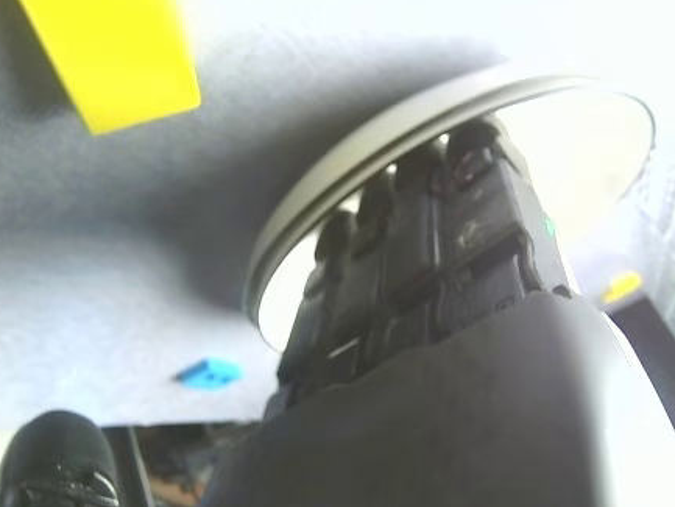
Give an estimate of the distance between pixel <181, 312> and pixel <7, 384>. Give it in m. Just the number. 0.093
I want to know how far pixel <89, 275> is from the camera. Give it in m. Just the number. 0.201
whether pixel <335, 74> is farther from the viewer than pixel <181, 312>
Return a boolean. False
I'd like the distance from the camera to pixel <7, 384>. Give it in m. Just the number. 0.243
